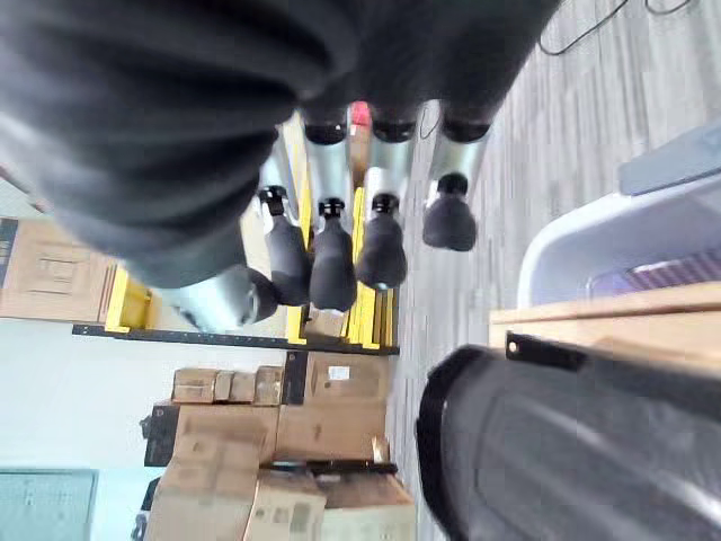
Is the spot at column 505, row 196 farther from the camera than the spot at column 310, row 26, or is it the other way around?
spot at column 505, row 196
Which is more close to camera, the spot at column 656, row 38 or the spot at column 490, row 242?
spot at column 656, row 38
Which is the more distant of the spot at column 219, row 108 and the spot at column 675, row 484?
spot at column 675, row 484
